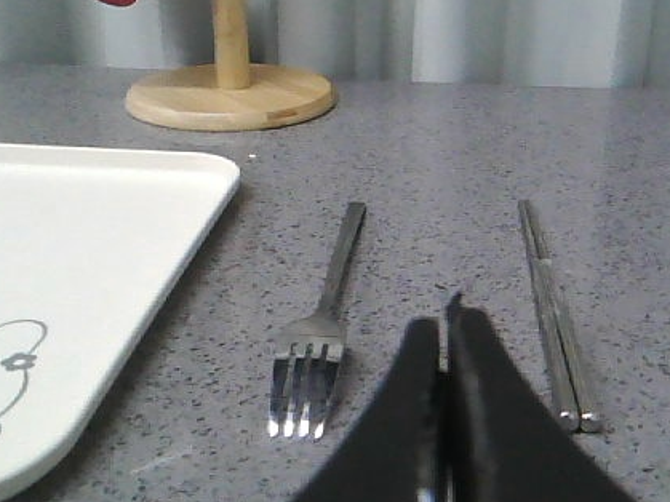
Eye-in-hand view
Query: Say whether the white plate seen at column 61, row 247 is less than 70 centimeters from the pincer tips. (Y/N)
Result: Y
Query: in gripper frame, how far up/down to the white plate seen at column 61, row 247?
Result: down by 9.6 centimeters
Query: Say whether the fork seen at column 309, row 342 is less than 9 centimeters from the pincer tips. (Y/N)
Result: N
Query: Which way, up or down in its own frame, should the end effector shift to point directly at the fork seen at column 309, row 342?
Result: down
